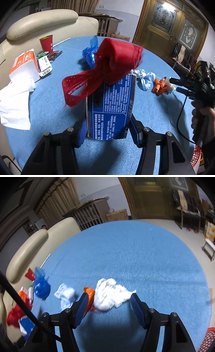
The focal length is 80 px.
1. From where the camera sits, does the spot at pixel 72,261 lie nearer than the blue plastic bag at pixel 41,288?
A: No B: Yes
A: No
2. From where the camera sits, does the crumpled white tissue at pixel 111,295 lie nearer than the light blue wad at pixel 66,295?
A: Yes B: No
A: Yes
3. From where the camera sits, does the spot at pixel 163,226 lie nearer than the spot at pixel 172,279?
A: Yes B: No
B: No
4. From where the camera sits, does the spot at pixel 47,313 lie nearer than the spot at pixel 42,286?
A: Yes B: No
A: Yes
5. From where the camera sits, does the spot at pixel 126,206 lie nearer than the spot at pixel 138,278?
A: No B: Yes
A: No
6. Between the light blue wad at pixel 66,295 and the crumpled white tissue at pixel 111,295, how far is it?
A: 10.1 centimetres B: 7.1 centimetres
A: 10.1 centimetres
